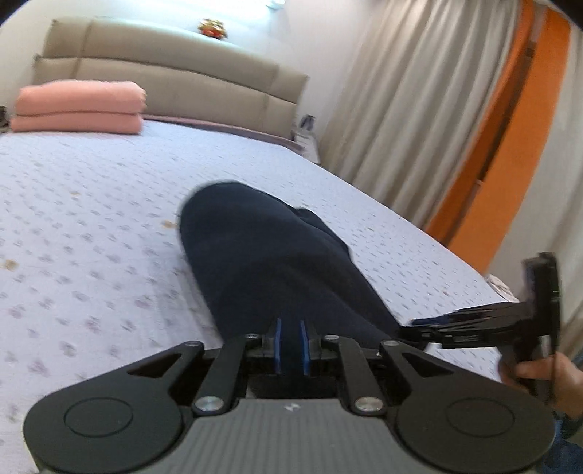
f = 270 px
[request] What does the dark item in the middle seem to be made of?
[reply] It seems to be made of soft woven or knitted fabric.
[request] How far back from the orange panel seen at 509,146 is point 320,37 along the optical axis (metres)?
[reply] 0.65
[request] Distance of the flowered bedspread seen at 73,218 from the lens (metres)?
[reply] 0.30
[request] Okay, how far behind point 149,58 does point 360,90 sit (metres)?
[reply] 0.90
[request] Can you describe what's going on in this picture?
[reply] A black gripper is holding up a piece of dark navy fabric over a bed with a pale, patterned cover. Behind it are a beige headboard, folded pink items and long curtains, and on the right a hand holds another black device close to the fabric.
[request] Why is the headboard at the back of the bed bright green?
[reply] It isn't green; the headboard is beige.
